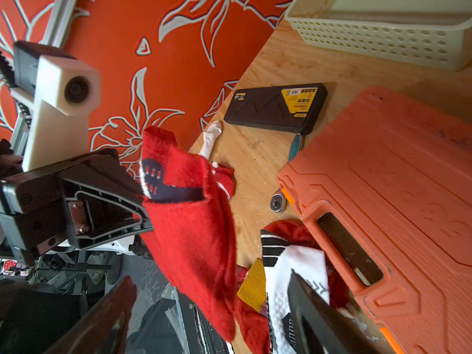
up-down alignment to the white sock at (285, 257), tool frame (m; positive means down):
0.14
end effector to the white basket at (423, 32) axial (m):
0.22
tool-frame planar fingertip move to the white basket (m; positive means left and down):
-0.25, -0.12
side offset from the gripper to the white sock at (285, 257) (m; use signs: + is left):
-0.10
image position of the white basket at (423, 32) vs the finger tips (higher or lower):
higher
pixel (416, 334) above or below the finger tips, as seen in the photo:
below
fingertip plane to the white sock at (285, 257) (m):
0.14
